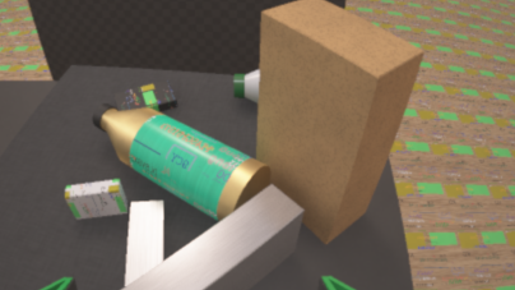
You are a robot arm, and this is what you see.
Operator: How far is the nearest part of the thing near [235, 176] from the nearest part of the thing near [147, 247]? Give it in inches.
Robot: 0.4 inches
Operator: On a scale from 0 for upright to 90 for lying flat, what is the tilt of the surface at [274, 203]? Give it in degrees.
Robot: 90 degrees
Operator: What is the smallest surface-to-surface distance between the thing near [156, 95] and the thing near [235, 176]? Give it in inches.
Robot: 0.7 inches
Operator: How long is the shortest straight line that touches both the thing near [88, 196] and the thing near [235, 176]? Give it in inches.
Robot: 0.9 inches
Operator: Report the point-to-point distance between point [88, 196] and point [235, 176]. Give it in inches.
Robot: 5.5 inches
